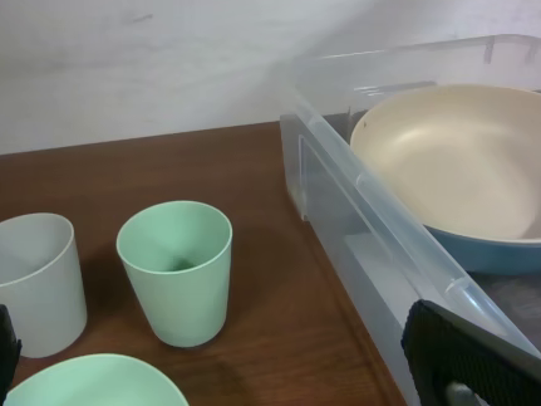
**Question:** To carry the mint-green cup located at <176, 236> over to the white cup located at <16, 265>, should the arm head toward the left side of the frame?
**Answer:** Yes.

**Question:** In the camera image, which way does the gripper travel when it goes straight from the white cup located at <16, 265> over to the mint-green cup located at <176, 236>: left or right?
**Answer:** Right.

